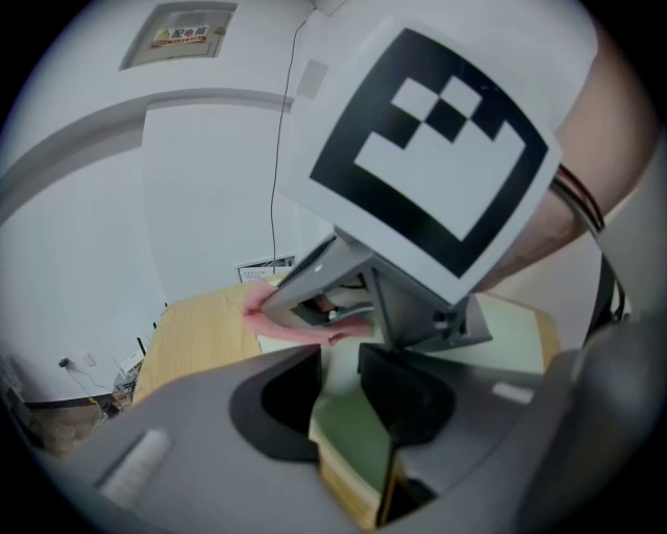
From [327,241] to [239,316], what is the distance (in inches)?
8.74

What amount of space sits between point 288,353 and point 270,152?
811 mm

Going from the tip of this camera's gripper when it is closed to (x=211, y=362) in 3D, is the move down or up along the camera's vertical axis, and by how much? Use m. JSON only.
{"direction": "down", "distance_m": 0.068}

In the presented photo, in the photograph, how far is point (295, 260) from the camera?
827 mm

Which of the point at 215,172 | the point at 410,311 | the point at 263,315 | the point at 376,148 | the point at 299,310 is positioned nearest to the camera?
the point at 376,148

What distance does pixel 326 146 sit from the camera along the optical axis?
0.125ft

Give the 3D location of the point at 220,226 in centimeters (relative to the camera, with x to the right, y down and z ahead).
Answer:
(-48.7, -16.8, 56.6)

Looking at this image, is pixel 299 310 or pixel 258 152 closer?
pixel 299 310

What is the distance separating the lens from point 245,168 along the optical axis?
0.55 m

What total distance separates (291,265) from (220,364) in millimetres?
700

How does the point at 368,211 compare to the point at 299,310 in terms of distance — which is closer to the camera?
the point at 368,211

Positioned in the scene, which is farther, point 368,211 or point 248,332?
point 248,332

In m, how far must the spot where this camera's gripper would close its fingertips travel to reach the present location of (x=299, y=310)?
0.04

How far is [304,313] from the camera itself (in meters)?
0.11

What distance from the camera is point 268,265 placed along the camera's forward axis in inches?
28.91

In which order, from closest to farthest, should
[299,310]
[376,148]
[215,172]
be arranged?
[376,148], [299,310], [215,172]

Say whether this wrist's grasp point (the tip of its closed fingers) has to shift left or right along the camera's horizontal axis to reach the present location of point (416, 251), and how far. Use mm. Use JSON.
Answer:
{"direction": "right", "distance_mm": 17}

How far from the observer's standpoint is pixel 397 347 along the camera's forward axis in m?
0.07

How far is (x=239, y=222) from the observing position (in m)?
0.61

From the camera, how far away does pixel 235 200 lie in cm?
57.3

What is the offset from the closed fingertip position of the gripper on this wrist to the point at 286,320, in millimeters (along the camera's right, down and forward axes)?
(-50, -8, 16)

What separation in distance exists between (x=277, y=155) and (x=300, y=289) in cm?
67.3

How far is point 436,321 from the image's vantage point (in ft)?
0.22

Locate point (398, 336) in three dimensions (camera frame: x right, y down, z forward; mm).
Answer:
(32, 36, 74)

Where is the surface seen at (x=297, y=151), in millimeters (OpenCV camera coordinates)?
(-183, -545, 638)

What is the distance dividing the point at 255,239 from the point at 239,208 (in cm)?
15.8

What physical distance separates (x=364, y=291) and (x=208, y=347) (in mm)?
233
